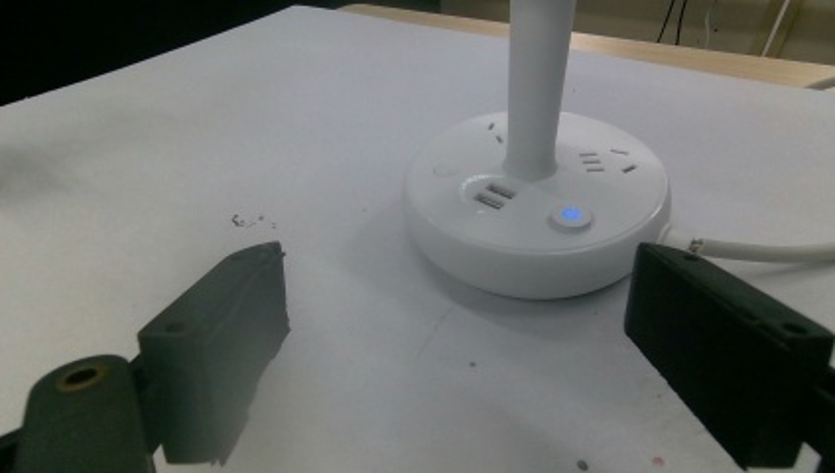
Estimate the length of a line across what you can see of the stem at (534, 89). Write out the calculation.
True size ≈ 2.0 cm
Endpoints: (509, 89), (562, 91)
Size in pixels = sqrt((562 - 509)^2 + (91 - 89)^2) = 53 px
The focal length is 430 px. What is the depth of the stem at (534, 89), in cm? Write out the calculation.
Distance = focal length * true size / size in pixels = 430 * 2.0 / 53 = 16.2 cm
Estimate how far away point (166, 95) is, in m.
0.393
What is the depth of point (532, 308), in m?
0.171
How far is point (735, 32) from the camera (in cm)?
111.7
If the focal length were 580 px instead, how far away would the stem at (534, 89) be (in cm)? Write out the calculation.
Distance = focal length * true size / size in pixels = 580 * 2.0 / 53 = 21.9 cm
